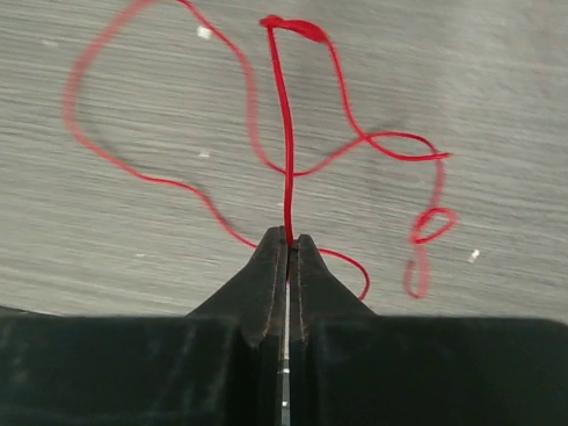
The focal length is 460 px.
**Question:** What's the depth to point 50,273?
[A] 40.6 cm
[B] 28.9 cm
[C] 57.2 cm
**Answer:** B

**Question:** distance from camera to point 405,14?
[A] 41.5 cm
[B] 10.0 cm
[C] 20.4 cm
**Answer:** C

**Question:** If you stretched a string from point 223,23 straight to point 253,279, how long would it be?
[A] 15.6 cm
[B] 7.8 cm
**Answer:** A

